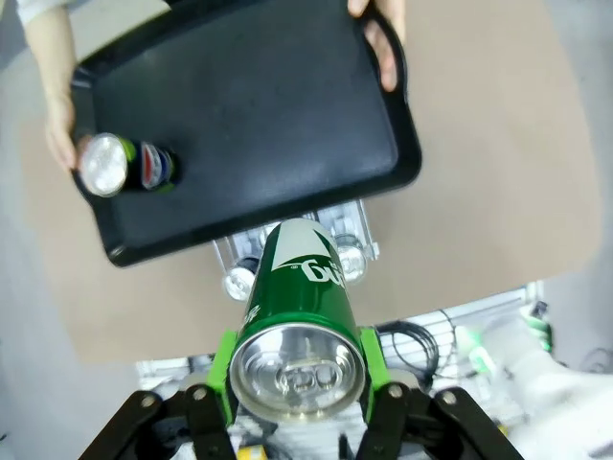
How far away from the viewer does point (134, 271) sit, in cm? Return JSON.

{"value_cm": 62.5}

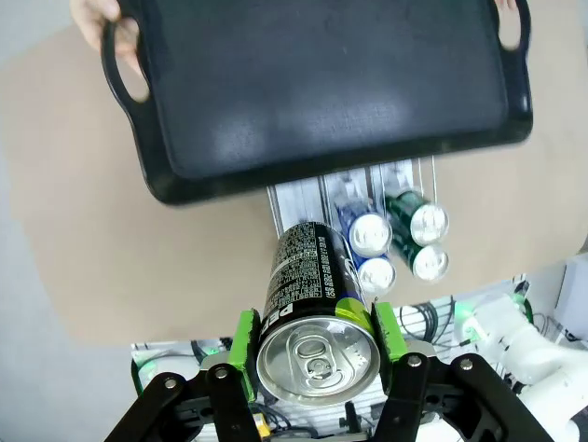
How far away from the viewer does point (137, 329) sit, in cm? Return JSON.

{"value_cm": 58.0}

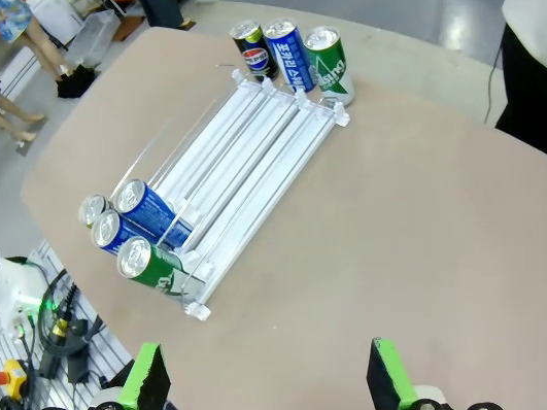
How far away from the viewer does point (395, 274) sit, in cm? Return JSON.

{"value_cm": 45.0}

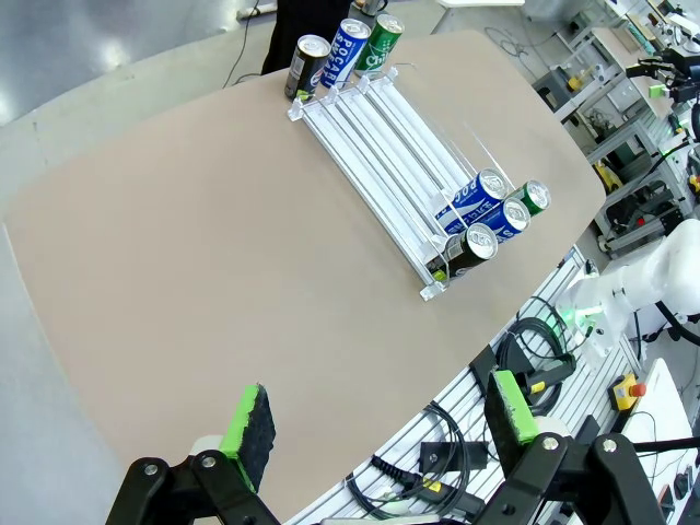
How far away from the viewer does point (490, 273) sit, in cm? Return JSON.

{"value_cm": 66.6}

